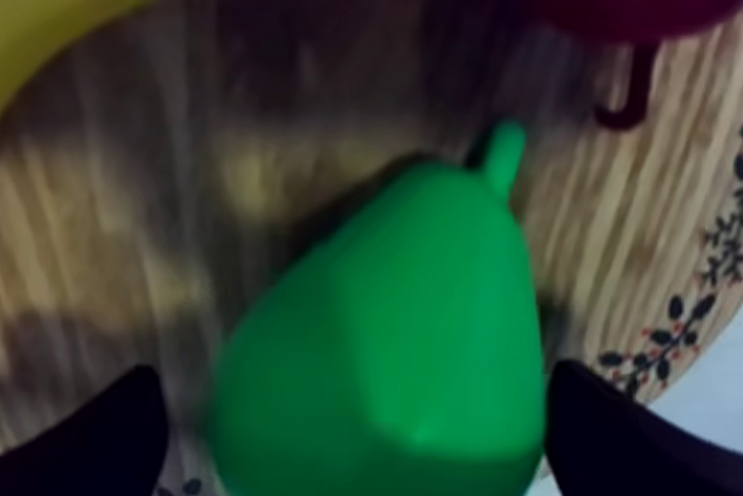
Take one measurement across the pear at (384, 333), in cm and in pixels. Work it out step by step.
Actual size ≈ 6.2 cm
Edges: (226, 344), (538, 324)
Apparent size = √((538 − 226)² + (344 − 324)²) = 313 px
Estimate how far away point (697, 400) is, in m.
0.191
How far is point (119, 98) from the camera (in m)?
0.119
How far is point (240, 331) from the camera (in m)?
0.115
